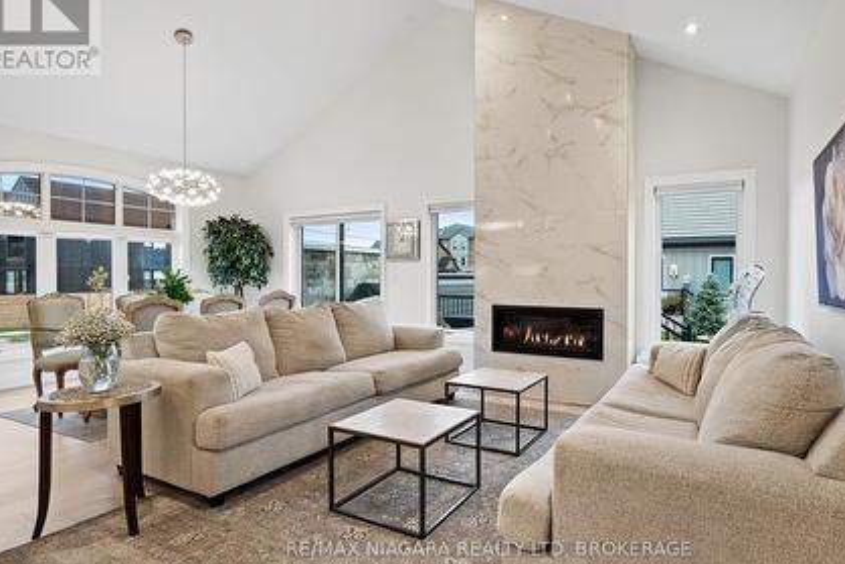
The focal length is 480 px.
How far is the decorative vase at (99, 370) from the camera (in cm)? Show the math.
Opposite edges: (98, 344), (98, 392)
True span ≈ 22.9 cm
Apparent span = 392 - 344 = 48 px
Distance from the camera = focal length × true span / apparent span = 480 × 22.9 / 48 = 229.0 cm
